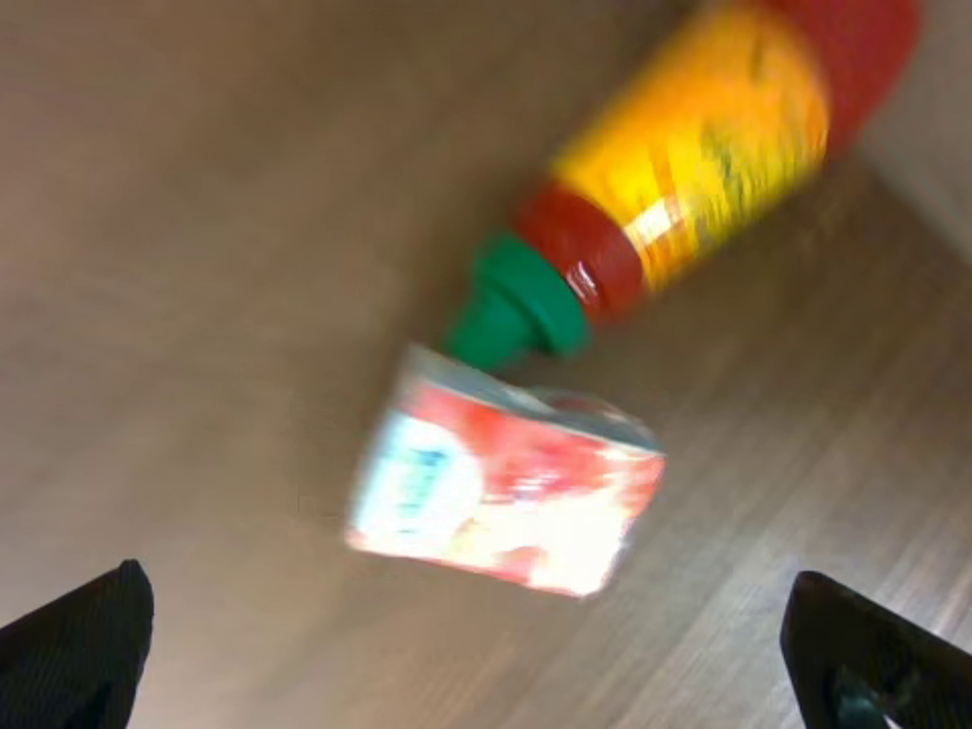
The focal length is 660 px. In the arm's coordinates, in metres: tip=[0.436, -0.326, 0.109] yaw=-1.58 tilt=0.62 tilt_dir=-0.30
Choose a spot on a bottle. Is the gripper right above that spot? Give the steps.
Bottle: pixel (754, 94)
Where the gripper would land: (406, 543)
Offset right in the picture ≈ 0.091 m
Offset up in the picture ≈ 0.122 m
Picture right, in the arm's axes = (cos(yaw), sin(yaw)) = (cos(-1.58), sin(-1.58)) = (-0.009, -1.000)
Picture up, in the arm's axes = (-sin(yaw), cos(yaw)) = (1.000, -0.009)
Move = offset right × picture right + offset up × picture up = 0.091 × (-0.009, -1.000) + 0.122 × (1.000, -0.009) = (0.121, -0.092) m
Goal = tip + move = (0.436, -0.326) + (0.121, -0.092) = (0.557, -0.418) m
Distance to move = √(0.121² + (-0.092)²) = 0.152 m
Lined up (within 0.02 m)? 0.152 ≥ 0.02, so no
